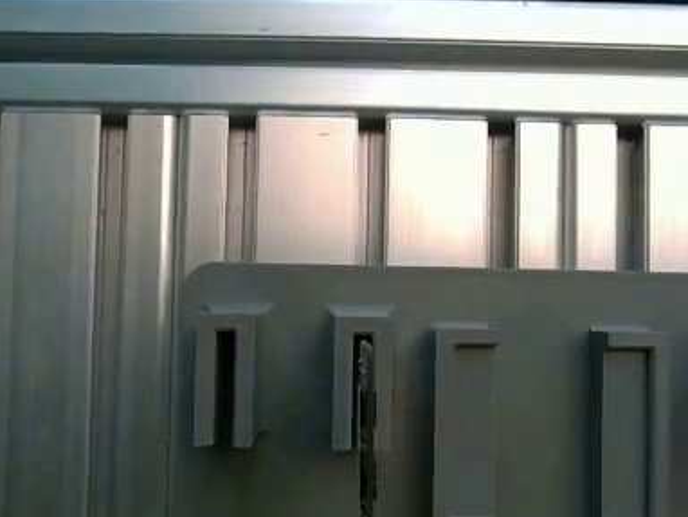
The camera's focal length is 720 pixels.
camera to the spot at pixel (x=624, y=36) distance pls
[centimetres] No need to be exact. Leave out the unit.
22
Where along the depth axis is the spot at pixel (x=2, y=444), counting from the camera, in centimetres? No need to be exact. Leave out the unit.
21
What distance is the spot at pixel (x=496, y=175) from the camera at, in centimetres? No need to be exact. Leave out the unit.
22
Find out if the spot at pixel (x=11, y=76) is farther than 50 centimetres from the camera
No
